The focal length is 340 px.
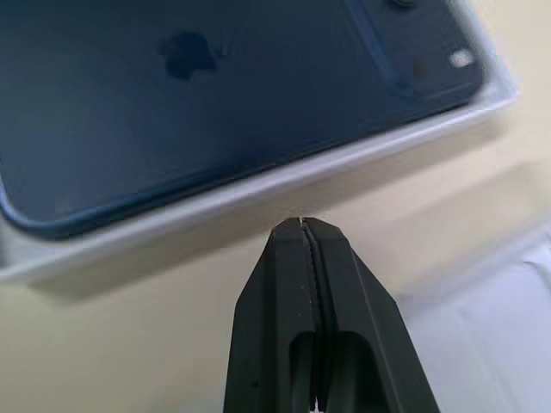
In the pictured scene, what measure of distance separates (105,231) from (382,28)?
11.6cm

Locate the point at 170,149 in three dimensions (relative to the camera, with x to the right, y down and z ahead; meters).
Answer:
(-0.029, -0.016, 0.098)

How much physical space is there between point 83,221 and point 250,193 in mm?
47

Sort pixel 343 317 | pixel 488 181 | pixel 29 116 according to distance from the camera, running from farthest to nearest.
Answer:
pixel 488 181 → pixel 29 116 → pixel 343 317

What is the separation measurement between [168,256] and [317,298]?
0.058 m

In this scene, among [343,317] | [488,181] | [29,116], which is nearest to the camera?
[343,317]

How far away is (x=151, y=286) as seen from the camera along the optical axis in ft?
0.347

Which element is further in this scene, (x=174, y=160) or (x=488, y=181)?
(x=488, y=181)

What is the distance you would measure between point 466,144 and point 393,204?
0.044 m

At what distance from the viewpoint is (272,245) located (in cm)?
7.5

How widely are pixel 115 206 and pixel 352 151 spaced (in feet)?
0.252

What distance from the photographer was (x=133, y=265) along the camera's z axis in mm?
105

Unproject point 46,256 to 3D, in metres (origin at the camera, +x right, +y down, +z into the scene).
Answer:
(-0.061, 0.014, 0.092)

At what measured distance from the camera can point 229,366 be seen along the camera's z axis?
0.056m

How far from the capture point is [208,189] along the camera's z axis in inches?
3.95

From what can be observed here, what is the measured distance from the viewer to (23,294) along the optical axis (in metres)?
0.099

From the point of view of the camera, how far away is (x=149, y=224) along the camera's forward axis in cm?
9.9

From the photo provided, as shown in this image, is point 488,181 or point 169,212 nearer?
point 169,212

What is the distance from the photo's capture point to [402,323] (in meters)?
0.062

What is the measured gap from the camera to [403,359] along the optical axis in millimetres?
56

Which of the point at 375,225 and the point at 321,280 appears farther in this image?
the point at 375,225

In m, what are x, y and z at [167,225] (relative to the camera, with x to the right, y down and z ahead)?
(-0.031, 0.006, 0.101)

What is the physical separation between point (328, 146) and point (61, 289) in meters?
0.094
